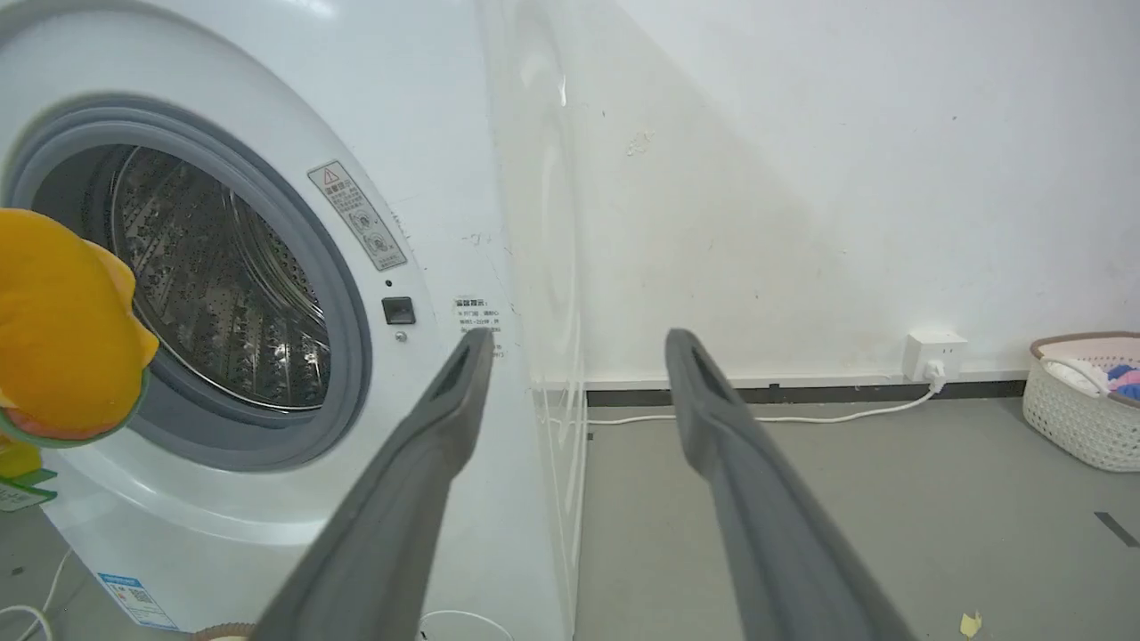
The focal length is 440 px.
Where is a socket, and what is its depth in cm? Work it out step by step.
Location: (932, 345)
Endpoints: (904, 356), (962, 356)
Apparent span = 962 - 904 = 58 px
Real span ≈ 10.8 cm
Depth = focal length * real span / apparent span = 440 * 10.8 / 58 = 81.9 cm
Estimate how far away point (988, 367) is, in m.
0.86
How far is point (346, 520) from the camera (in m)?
0.06
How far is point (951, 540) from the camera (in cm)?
61.4
